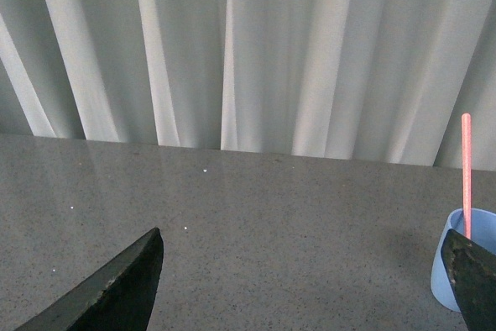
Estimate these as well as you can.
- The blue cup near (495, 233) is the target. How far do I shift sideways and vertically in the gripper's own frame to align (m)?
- 0.24 m right / 0.17 m down
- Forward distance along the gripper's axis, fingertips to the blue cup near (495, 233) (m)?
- 0.21 m
